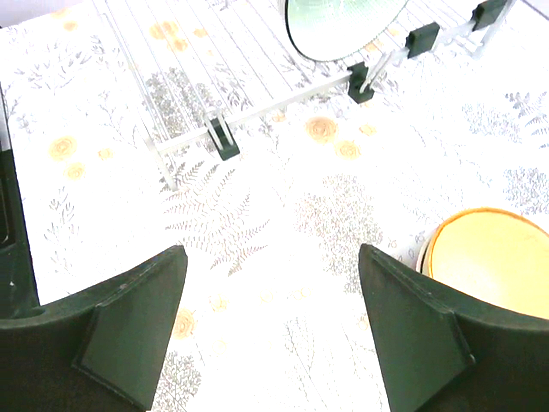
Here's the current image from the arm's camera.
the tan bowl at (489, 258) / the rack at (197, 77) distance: 37.8 cm
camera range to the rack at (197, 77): 43.2 cm
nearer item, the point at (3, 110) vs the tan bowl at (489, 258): the tan bowl at (489, 258)
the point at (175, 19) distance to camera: 48.2 cm
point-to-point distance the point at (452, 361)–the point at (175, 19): 54.5 cm
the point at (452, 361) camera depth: 7.0 cm
